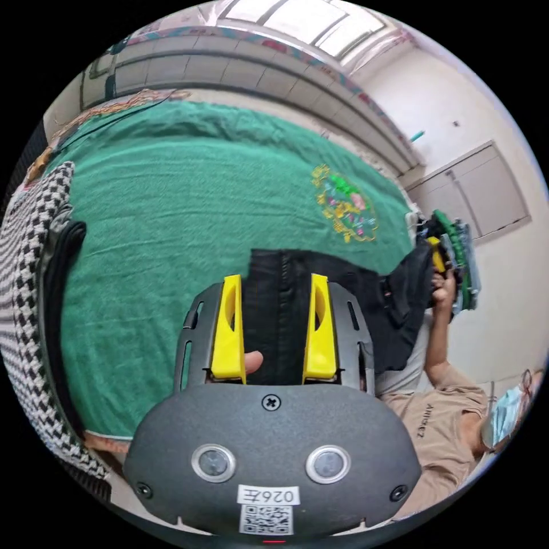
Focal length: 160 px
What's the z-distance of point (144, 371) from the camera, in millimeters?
212 millimeters
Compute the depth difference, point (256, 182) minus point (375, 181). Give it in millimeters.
-393 millimeters
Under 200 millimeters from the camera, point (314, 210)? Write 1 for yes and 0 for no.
0
